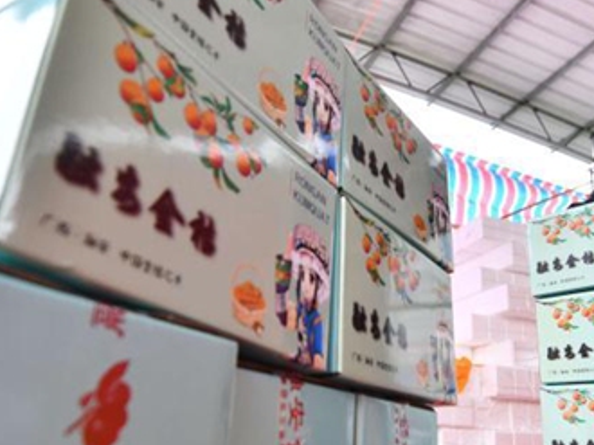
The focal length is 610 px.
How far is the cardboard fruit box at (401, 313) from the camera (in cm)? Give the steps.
Opposite edges: (343, 197), (451, 403)
Physical size ≈ 31.7 cm
Apparent size = √((451 − 343)² + (403 − 197)²) = 233 px
Depth = focal length × physical size ÷ apparent size = 610 × 31.7 ÷ 233 = 83.0 cm
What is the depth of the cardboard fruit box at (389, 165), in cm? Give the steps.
Opposite edges: (349, 62), (450, 268)
Physical size ≈ 35.4 cm
Apparent size = √((450 − 349)² + (268 − 62)²) = 229 px
Depth = focal length × physical size ÷ apparent size = 610 × 35.4 ÷ 229 = 94.3 cm
